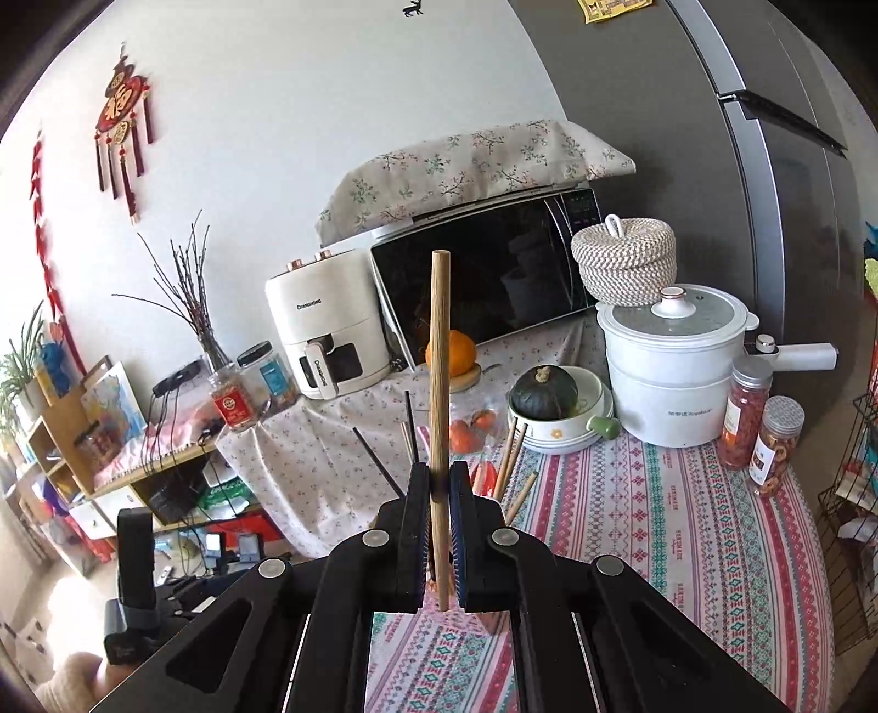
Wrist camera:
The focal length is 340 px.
If the wrist turned the camera away from the white steamer pot at [672, 350], would it be turning right or left?
left
Is it true that the white steamer pot at [672, 350] is anywhere but the right half of the image?
no
